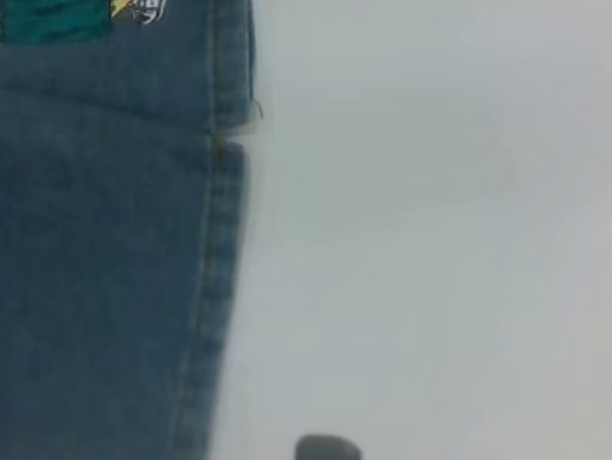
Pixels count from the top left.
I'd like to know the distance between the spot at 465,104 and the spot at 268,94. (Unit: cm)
approx. 8.9 centimetres
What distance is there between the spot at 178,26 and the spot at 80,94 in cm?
approx. 5.7 centimetres
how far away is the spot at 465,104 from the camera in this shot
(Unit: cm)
approx. 47.4 centimetres
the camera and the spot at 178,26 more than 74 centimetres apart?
no
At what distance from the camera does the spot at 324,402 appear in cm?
approx. 43.4 centimetres
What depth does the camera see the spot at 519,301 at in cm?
approx. 44.3 centimetres
